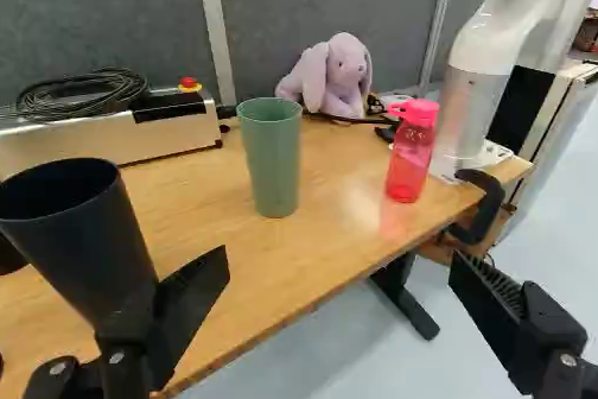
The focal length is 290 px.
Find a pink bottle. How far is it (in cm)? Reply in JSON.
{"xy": [409, 156], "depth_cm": 45.3}
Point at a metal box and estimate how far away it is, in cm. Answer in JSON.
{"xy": [105, 134], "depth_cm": 47.6}
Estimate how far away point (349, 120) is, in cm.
72.9
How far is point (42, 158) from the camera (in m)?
0.448
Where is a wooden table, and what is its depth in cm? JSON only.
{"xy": [343, 238], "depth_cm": 42.1}
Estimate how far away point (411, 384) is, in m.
0.838
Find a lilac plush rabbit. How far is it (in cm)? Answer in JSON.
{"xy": [334, 76], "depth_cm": 67.9}
